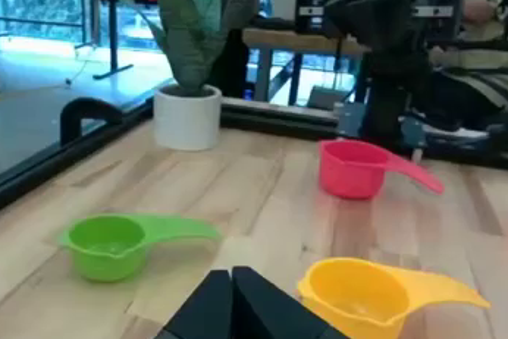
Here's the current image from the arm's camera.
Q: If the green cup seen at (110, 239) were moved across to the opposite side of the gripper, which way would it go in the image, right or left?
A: Right
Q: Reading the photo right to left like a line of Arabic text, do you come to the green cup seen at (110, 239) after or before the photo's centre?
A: After
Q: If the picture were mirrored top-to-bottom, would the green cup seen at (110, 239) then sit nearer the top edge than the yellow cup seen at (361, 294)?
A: No
